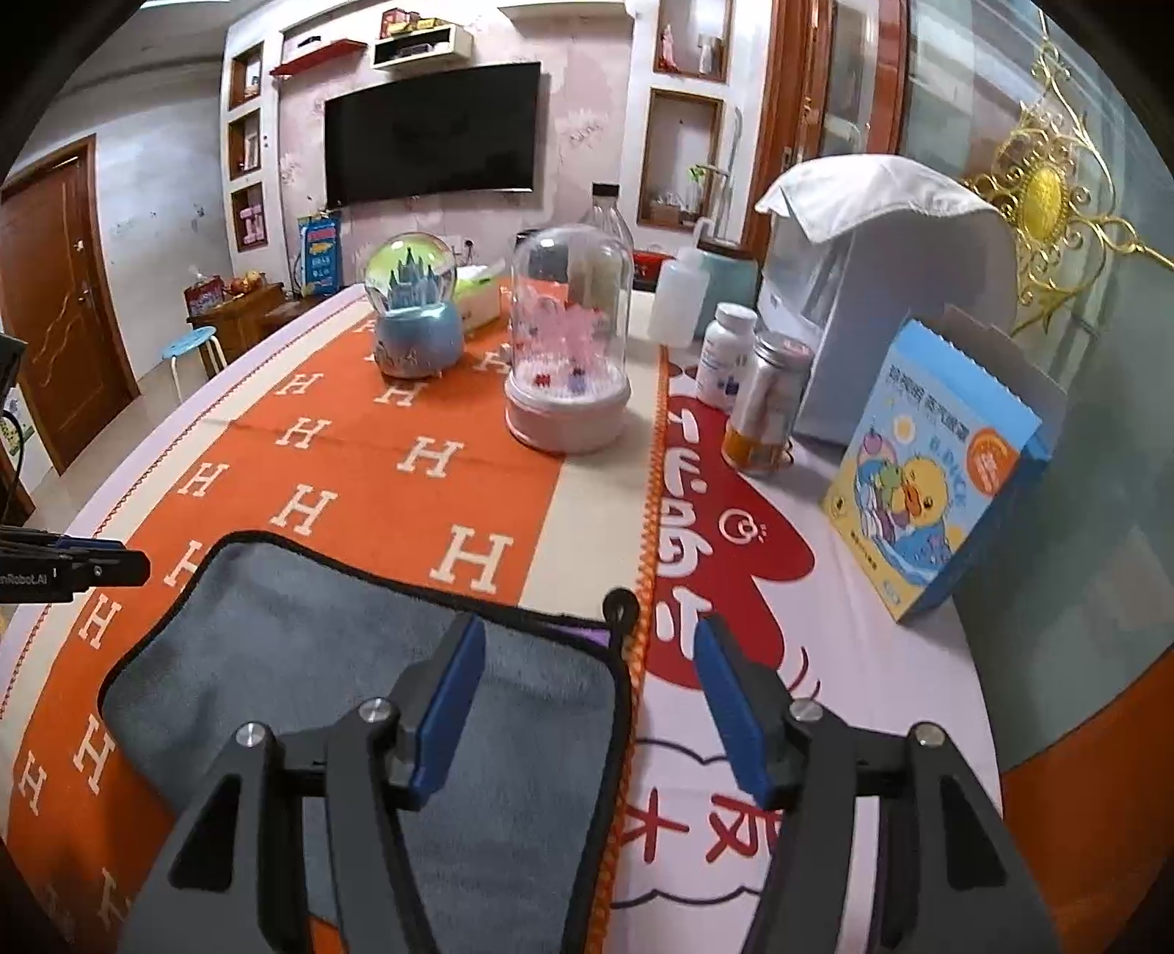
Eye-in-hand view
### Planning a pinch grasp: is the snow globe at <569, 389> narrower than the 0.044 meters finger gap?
no

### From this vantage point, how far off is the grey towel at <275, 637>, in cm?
20.4 centimeters

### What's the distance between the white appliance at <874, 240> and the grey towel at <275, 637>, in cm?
49.6 centimeters

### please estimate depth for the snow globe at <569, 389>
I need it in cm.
35.0 centimeters

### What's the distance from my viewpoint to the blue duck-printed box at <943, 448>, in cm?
21.1 centimeters

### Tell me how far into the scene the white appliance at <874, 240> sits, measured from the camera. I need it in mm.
254 millimeters

